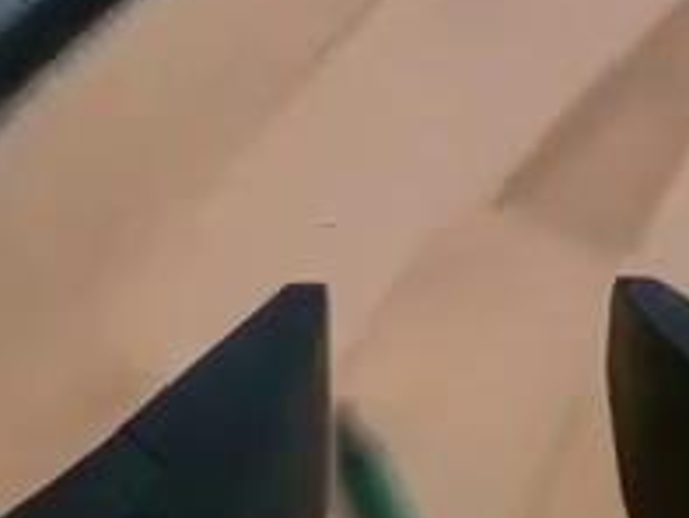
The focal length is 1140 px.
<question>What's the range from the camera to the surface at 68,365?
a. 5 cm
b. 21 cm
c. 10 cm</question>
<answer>b</answer>
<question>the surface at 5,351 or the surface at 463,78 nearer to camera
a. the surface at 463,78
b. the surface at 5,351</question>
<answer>b</answer>
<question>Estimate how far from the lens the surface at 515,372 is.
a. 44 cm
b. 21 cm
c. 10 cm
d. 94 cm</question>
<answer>b</answer>
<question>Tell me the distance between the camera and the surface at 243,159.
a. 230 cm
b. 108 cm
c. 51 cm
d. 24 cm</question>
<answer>d</answer>
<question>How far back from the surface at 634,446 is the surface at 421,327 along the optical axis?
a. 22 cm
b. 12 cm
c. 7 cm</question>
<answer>b</answer>
